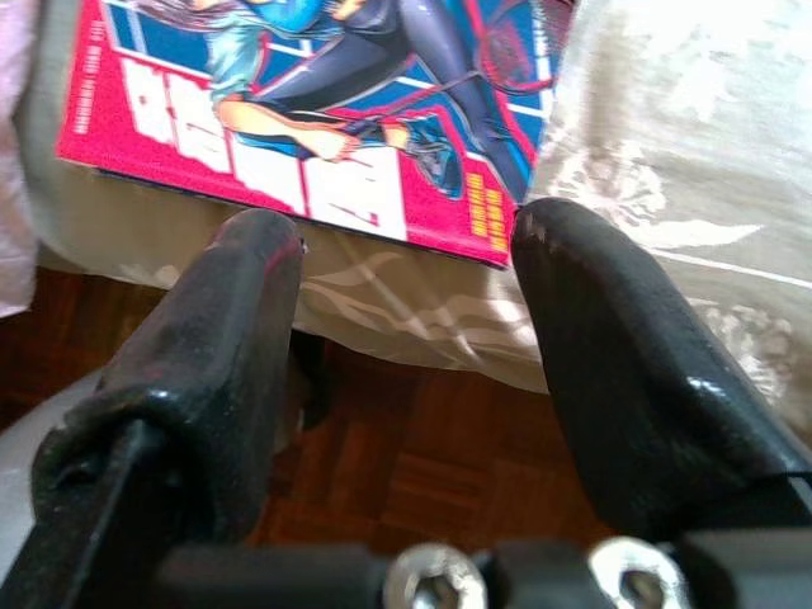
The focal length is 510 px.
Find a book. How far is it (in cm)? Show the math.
Position in the image: (387, 119)
Endpoints: (75, 50), (541, 135)
Size in pixels = √((541 − 75)² + (135 − 50)²) = 474 px
Actual size ≈ 21.2 cm
Depth = focal length × actual size / size in pixels = 510 × 21.2 / 474 = 22.8 cm
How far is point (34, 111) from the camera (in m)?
0.226
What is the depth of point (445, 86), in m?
0.235
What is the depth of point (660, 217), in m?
0.266
